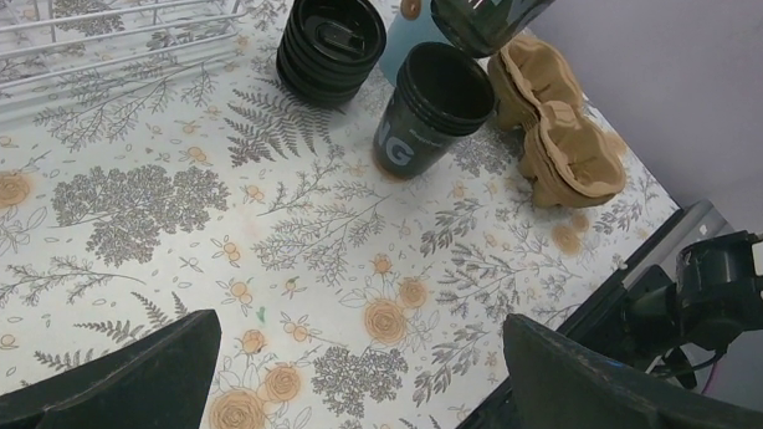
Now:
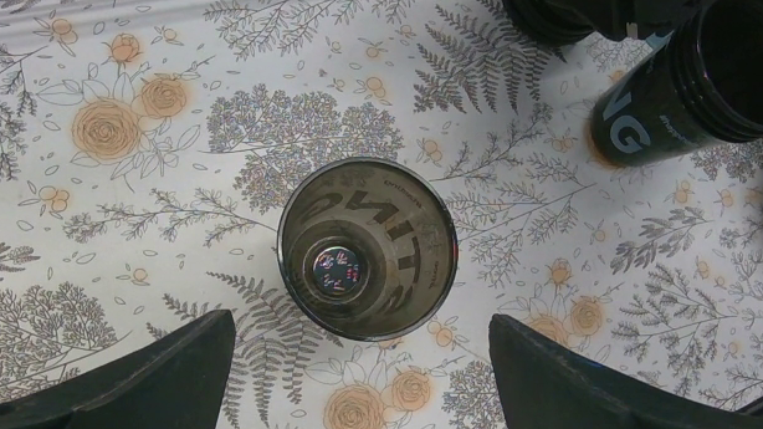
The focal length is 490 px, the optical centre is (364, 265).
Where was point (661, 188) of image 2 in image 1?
[442, 189]
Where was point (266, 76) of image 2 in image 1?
[100, 160]
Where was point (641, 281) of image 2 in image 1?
[447, 258]
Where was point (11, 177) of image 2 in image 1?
out of view
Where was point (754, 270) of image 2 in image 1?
[528, 233]
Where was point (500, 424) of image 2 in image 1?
[366, 393]
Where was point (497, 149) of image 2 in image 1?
[308, 183]
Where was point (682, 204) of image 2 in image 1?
[461, 197]
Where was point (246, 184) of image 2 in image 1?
[98, 246]
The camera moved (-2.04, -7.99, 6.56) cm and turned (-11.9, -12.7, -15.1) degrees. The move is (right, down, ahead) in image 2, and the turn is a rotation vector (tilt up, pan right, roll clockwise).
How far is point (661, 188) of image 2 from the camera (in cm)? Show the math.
Match in image 1: (442, 189)
Lens distortion: small
Without the rotation = (442, 189) rotated by (11.9, 12.7, 15.1) degrees = (600, 113)
Parallax in y = 113 − 188 = -75 px
Pixels from centre = 113 − 265 = -152 px
Depth = (focal length × move down − pixels from centre × move ahead) ÷ parallax = (490 × (-7.99) − (-152) × 6.56) ÷ (-75) = (-3915.1 − (-997.12)) ÷ (-75) = -2917.98 ÷ (-75) = 38.9 cm
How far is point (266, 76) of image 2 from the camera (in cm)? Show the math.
Match in image 1: (100, 160)
Lens distortion: small
Without the rotation = (100, 160) rotated by (11.9, 12.7, 15.1) degrees = (260, 9)
Parallax in y = 9 − 76 = -67 px
Pixels from centre = 9 − 265 = -256 px
Depth = (focal length × move down − pixels from centre × move ahead) ÷ parallax = (490 × (-7.99) − (-256) × 6.56) ÷ (-67) = (-3915.1 − (-1679.36)) ÷ (-67) = -2235.74 ÷ (-67) = 33.4 cm
